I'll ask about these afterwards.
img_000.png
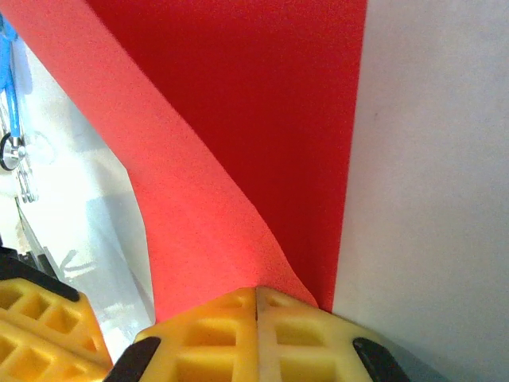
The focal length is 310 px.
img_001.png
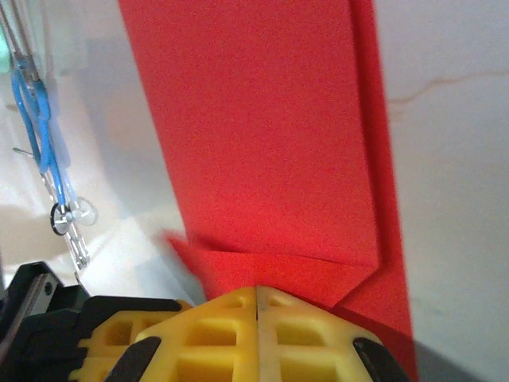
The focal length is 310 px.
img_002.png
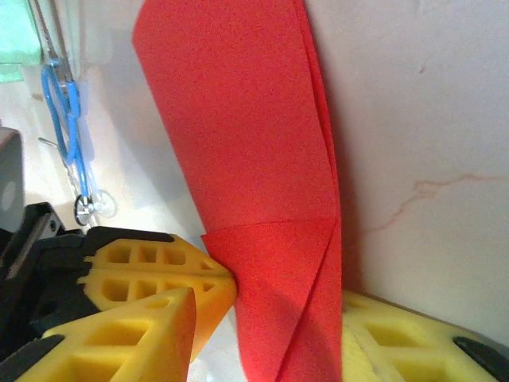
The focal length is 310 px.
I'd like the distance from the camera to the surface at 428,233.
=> around 0.068 m
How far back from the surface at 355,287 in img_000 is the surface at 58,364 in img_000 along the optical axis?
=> around 0.048 m
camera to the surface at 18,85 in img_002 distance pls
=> around 0.599 m
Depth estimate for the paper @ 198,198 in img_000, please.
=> around 0.102 m
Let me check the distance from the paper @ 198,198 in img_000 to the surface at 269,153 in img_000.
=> around 0.037 m
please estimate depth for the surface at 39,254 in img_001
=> around 0.645 m
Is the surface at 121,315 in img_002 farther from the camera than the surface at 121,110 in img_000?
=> no
